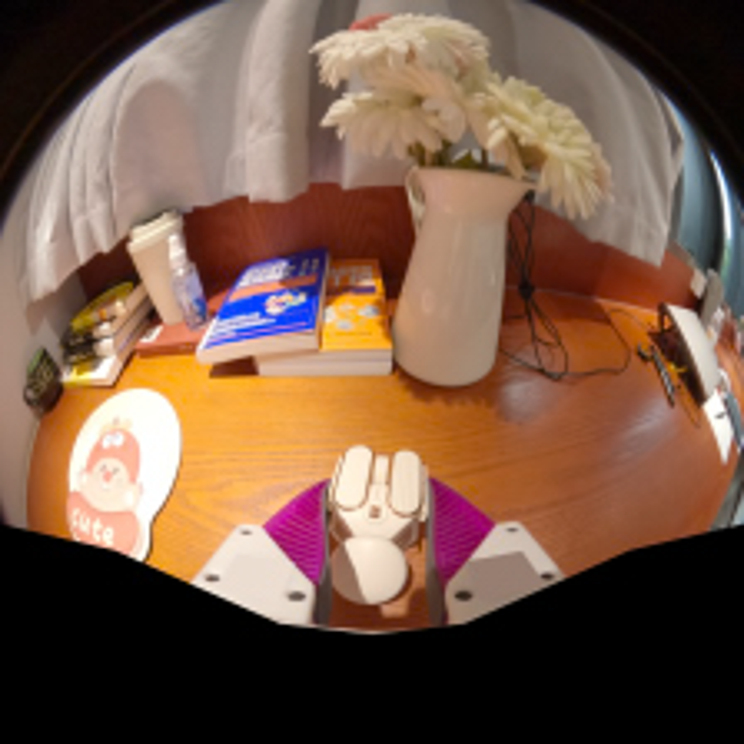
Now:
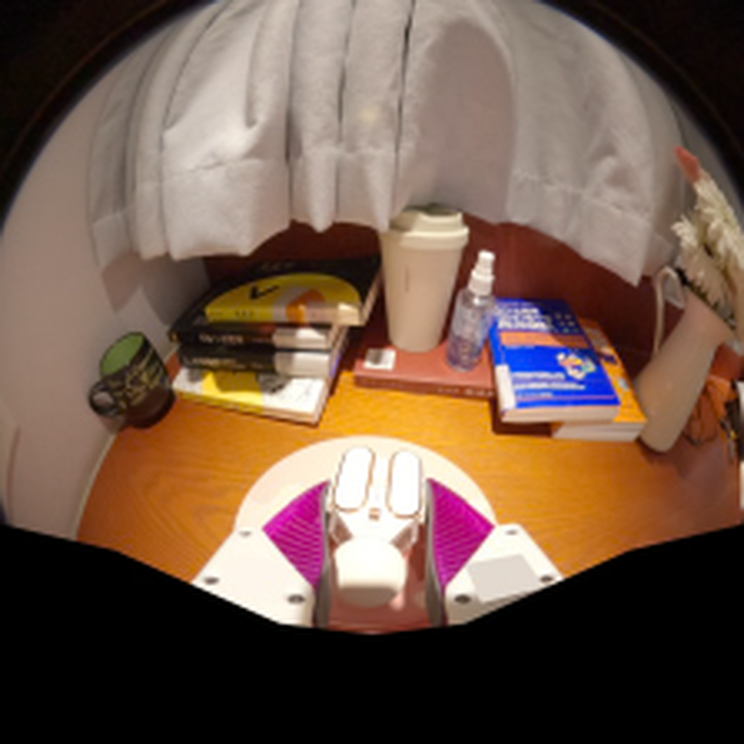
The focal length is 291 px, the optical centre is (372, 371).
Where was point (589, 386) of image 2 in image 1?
[281, 319]
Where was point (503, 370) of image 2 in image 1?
[213, 321]
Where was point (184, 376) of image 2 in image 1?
[66, 371]
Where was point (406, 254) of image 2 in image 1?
[136, 256]
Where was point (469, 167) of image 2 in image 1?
[174, 176]
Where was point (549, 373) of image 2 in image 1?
[247, 315]
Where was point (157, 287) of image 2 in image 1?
[54, 314]
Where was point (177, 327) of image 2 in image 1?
[64, 338]
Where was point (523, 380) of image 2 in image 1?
[222, 326]
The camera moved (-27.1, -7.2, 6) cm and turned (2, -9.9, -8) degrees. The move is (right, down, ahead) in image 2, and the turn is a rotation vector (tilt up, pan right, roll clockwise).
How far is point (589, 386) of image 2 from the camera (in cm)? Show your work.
In image 1: (281, 319)
Lens distortion: too large to triangulate
Depth ≈ 25.0 cm
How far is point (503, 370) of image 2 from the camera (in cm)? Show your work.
In image 1: (213, 321)
Lens distortion: too large to triangulate
Depth ≈ 29.0 cm
